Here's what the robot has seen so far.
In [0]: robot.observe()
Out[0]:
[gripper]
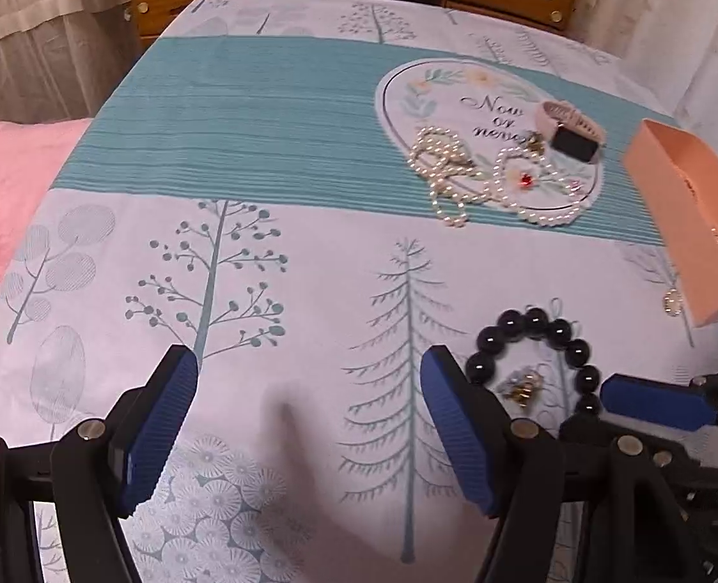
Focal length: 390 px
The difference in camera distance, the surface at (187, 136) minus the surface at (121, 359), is 3.1 in.
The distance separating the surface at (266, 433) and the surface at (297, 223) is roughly 4.6 in.
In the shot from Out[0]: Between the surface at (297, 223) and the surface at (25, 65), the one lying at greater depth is the surface at (25, 65).
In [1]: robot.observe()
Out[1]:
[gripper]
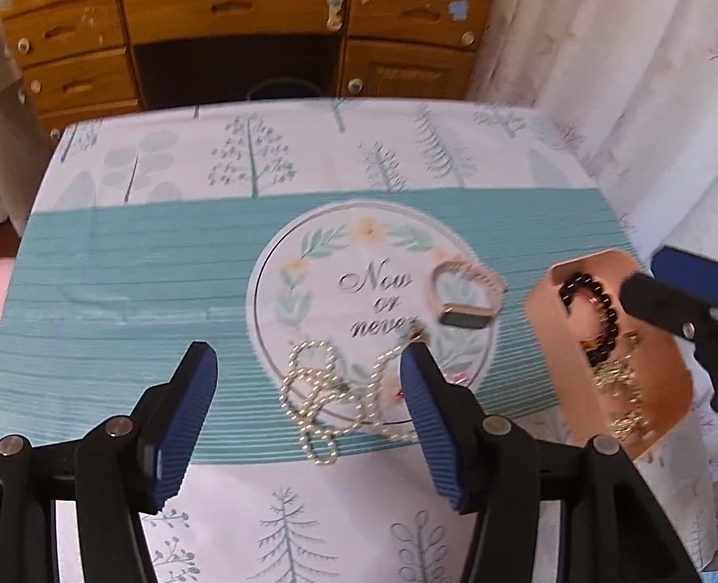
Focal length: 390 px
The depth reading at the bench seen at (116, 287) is 11.0 in.
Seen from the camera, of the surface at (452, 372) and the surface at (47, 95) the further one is the surface at (47, 95).
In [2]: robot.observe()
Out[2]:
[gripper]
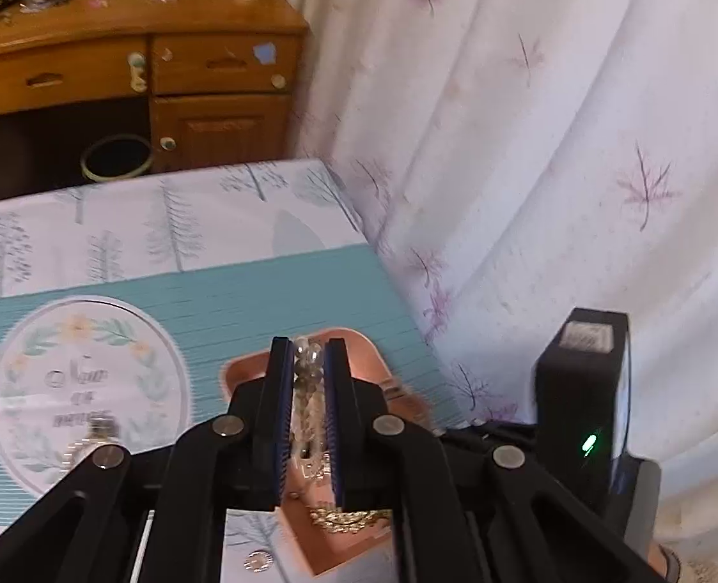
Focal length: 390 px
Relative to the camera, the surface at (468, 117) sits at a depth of 17.2 in.
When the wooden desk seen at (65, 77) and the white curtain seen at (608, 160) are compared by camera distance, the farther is the wooden desk.
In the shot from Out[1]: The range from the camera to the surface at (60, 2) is 19.1 in.
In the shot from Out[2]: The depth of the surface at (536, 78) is 13.4 in.
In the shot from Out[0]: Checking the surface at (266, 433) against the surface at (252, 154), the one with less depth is the surface at (266, 433).
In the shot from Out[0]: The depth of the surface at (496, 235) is 9.0 in.
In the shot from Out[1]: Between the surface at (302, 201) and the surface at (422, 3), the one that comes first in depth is the surface at (302, 201).
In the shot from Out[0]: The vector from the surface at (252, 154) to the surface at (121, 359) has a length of 6.1 in.
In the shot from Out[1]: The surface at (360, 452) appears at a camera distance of 10.0 in.
